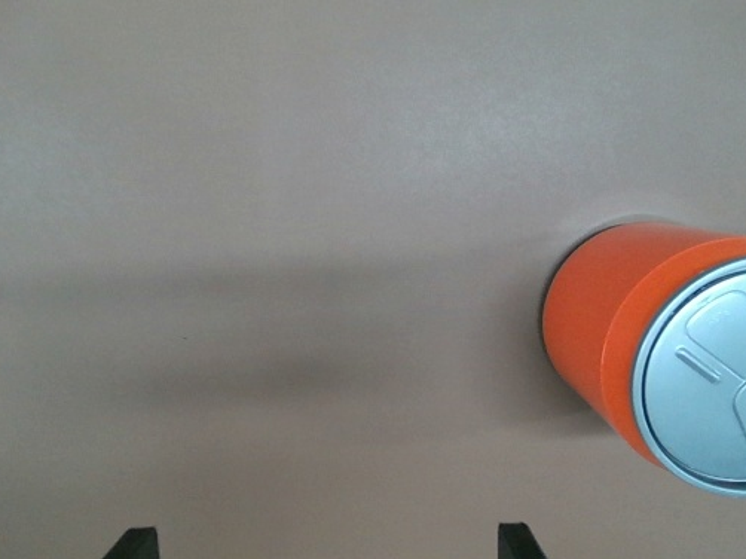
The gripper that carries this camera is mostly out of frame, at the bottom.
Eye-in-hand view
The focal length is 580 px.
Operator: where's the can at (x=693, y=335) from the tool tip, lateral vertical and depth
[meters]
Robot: Estimate: 0.221 meters right, 0.029 meters up and 0.204 meters forward.
